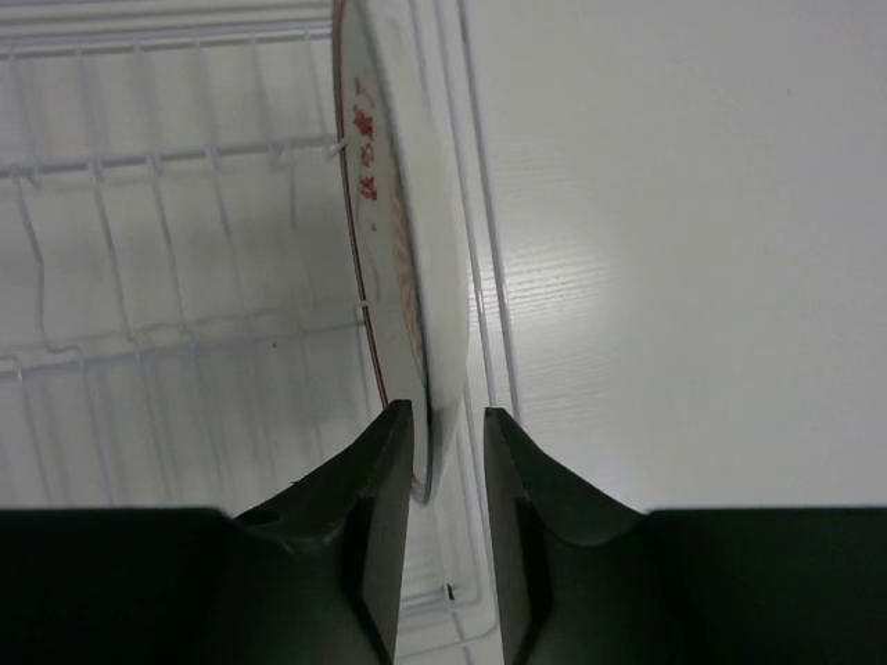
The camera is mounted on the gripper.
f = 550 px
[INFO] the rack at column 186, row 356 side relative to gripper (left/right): Left.
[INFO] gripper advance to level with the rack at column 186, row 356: 13cm.
